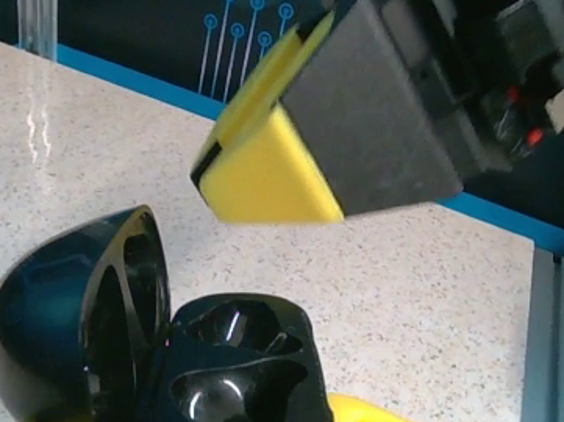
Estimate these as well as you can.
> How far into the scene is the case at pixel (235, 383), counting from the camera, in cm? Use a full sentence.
The z-distance from the camera to the case at pixel (235, 383) is 7.2 centimetres.
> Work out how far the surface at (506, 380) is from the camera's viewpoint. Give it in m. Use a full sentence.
The estimated depth of the surface at (506, 380) from the camera is 0.470 metres.
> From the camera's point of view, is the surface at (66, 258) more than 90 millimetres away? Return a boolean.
false
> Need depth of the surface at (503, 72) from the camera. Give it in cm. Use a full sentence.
From the lens, the surface at (503, 72) is about 15.9 centimetres away.
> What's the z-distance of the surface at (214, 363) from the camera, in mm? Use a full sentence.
The surface at (214, 363) appears at a camera distance of 74 millimetres.
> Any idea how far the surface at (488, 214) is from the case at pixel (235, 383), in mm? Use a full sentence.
A straight line from the surface at (488, 214) to the case at pixel (235, 383) would be 666 millimetres long.
